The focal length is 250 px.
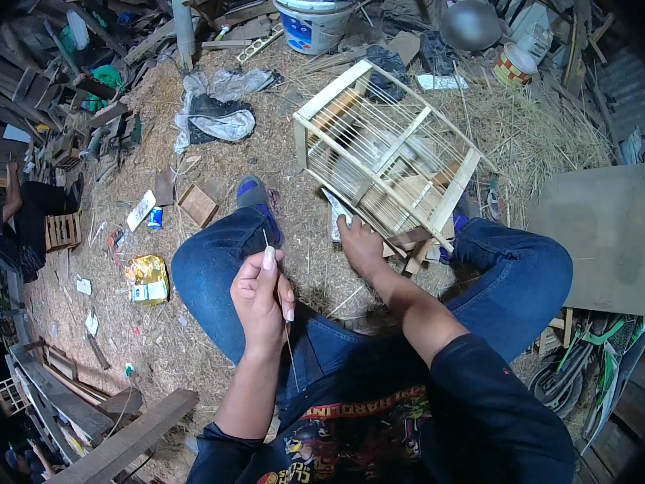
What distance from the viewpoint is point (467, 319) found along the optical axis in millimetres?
386

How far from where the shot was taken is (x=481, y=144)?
776mm

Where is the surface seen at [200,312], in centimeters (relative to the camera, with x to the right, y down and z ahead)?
(-20.5, 11.8, 37.1)

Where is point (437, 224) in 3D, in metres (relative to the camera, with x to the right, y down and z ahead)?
(0.188, -0.029, 0.375)

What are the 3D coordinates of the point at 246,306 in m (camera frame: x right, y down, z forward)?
(-0.091, 0.077, 0.281)

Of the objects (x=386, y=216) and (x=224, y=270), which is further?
(x=386, y=216)

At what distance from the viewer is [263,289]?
0.28m

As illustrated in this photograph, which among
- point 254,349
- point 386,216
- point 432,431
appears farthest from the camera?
point 386,216

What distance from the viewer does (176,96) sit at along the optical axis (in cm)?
83.2

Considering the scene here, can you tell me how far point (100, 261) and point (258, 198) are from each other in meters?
1.05

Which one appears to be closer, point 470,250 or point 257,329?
point 257,329

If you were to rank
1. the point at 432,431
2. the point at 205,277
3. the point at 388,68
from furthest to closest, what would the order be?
the point at 388,68, the point at 205,277, the point at 432,431

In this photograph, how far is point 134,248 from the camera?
93.3cm

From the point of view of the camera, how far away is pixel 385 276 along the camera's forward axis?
47.6 cm

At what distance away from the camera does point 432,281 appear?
0.82m

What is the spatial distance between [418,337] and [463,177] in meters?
0.29

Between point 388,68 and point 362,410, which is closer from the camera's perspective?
point 362,410

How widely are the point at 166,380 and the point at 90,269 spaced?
809 mm

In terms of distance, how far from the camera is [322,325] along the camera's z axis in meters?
0.48

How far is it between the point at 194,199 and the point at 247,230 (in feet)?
1.54

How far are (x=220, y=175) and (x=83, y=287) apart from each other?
1248 mm

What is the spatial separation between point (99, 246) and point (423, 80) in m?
1.79

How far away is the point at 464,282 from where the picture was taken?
812mm
